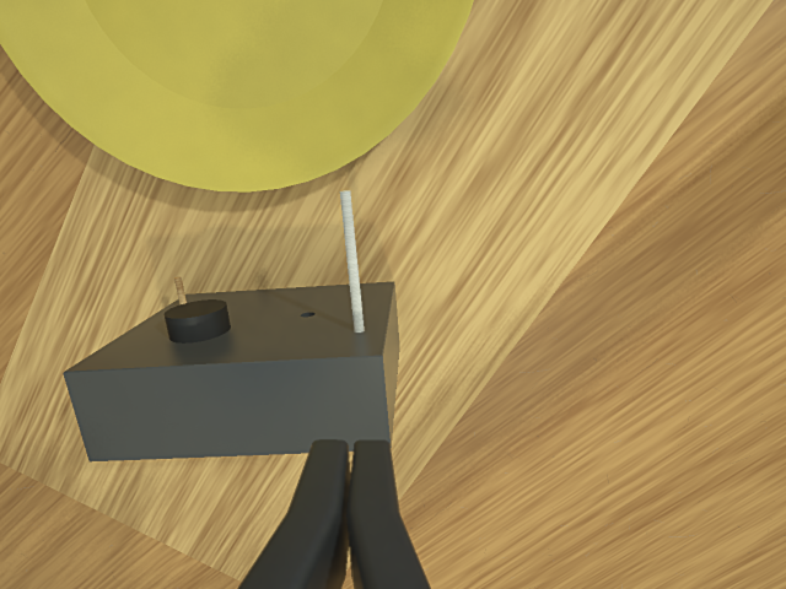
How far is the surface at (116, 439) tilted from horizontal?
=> ~0°
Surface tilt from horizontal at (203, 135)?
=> ~21°
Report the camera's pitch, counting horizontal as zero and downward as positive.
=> ~73°
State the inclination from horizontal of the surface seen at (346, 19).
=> ~0°
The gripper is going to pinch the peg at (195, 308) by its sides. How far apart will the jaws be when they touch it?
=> ~1.2 in
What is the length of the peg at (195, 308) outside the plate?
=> ~0.5 in
